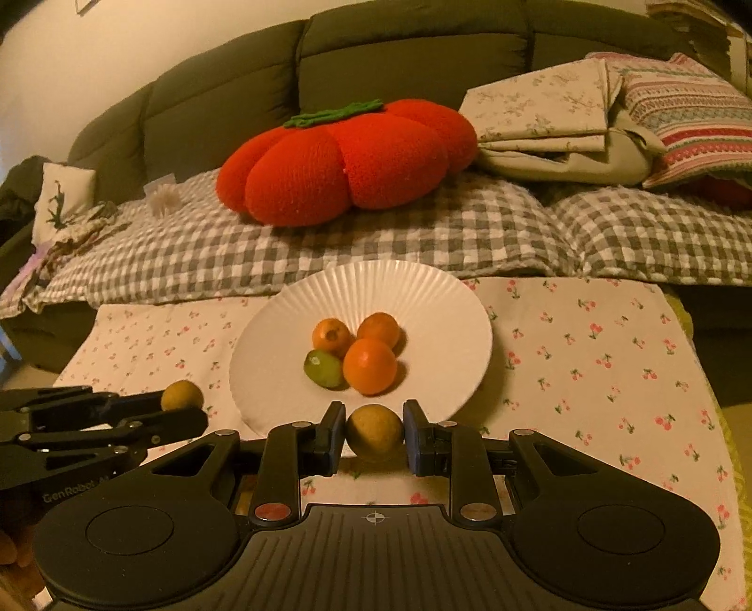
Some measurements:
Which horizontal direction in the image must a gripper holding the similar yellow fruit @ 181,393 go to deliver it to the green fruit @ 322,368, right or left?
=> right
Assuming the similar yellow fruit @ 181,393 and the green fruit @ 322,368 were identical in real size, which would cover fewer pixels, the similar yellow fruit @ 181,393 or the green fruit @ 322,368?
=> the green fruit
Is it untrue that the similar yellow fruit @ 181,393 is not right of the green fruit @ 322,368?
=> no
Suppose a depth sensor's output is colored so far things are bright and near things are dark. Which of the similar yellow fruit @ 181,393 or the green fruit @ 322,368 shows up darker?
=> the similar yellow fruit
